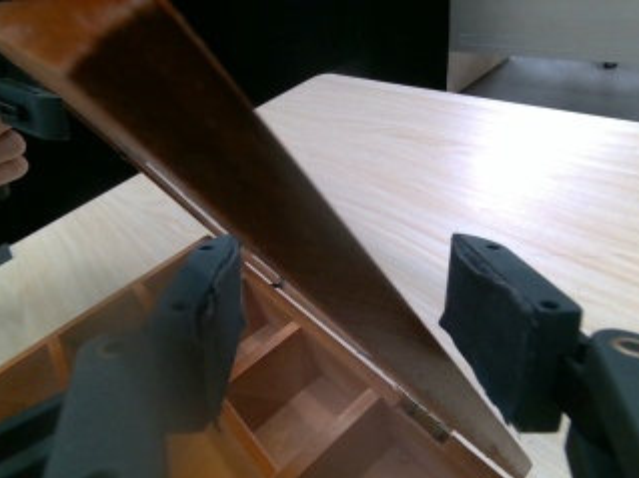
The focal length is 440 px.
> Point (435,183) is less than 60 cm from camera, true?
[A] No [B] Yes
B
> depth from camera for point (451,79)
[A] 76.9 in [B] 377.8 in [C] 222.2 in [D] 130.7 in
A
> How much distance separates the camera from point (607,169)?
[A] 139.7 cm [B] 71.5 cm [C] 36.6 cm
C
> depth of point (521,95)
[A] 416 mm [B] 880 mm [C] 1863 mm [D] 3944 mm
C
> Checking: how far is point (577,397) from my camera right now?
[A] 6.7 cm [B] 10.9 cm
A
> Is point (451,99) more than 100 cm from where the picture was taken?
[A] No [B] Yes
A
